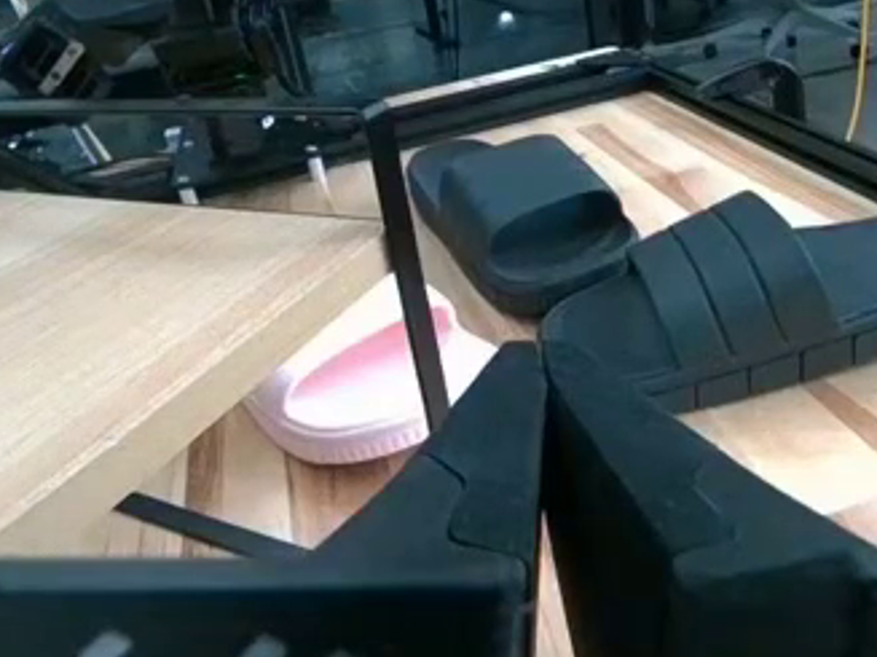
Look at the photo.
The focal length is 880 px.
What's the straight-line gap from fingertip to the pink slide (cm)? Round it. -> around 28 centimeters
